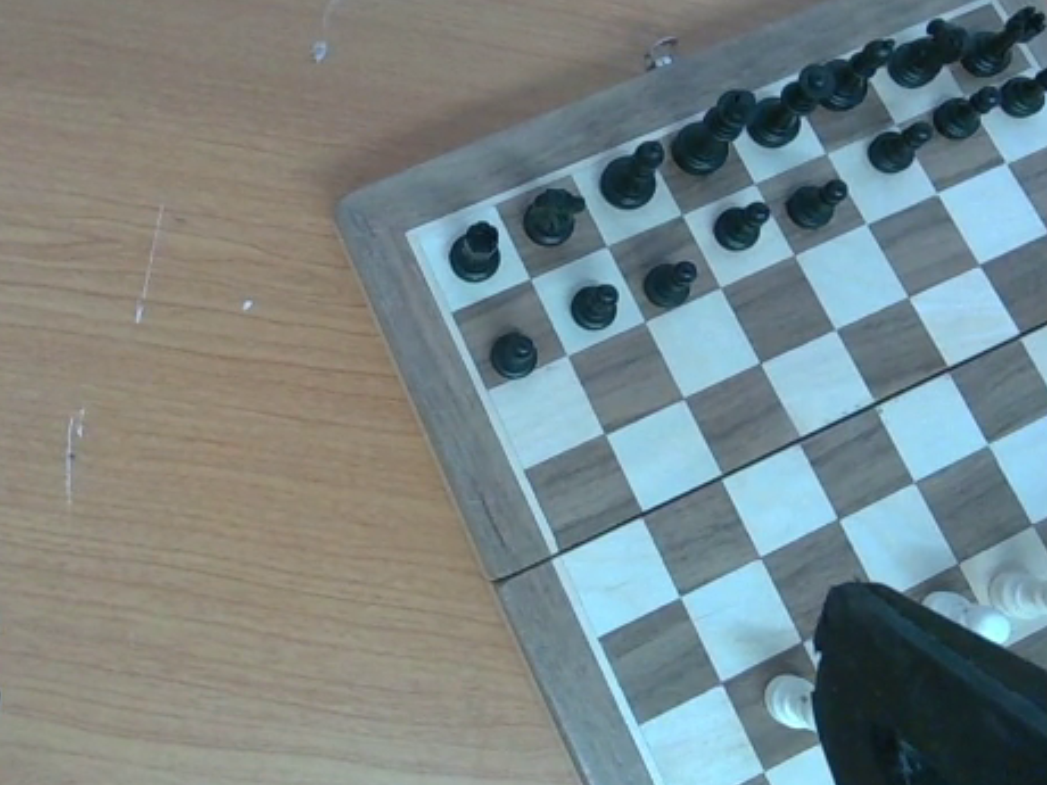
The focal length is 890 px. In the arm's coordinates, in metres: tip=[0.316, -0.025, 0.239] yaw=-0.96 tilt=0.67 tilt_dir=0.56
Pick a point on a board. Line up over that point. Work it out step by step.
Board: pixel (945, 258)
Where the gripper would land: (376, 564)
Error right in the picture ≈ 0.205 m
Error up in the picture ≈ 0.108 m
Picture right, in the arm's axes = (cos(yaw), sin(yaw)) = (cos(-0.96), sin(-0.96)) = (0.574, -0.819)
Picture up, in the arm's axes = (-sin(yaw), cos(yaw)) = (0.819, 0.574)
Move = error right × picture right + error up × picture up = 0.205 × (0.574, -0.819) + 0.108 × (0.819, 0.574) = (0.206, -0.106) m
Target = tip + move = (0.316, -0.025) + (0.206, -0.106) = (0.522, -0.131) m
Distance to move = √(0.206² + (-0.106)²) = 0.232 m
Lined up already (within 0.02 m)? 0.232 ≥ 0.02, so no
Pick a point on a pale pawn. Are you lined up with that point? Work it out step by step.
Pale pawn: pixel (1023, 597)
Where the gripper would land: (376, 564)
Error right in the picture ≈ 0.215 m
Error up in the picture ≈ -0.010 m
Picture right, in the arm's axes = (cos(yaw), sin(yaw)) = (cos(-0.96), sin(-0.96)) = (0.574, -0.819)
Picture up, in the arm's axes = (-sin(yaw), cos(yaw)) = (0.819, 0.574)
Move = error right × picture right + error up × picture up = 0.215 × (0.574, -0.819) + (-0.010) × (0.819, 0.574) = (0.115, -0.182) m
Target = tip + move = (0.316, -0.025) + (0.115, -0.182) = (0.431, -0.207) m
Distance to move = √(0.115² + (-0.182)²) = 0.215 m
Lined up (within 0.02 m)? 0.215 ≥ 0.02, so no
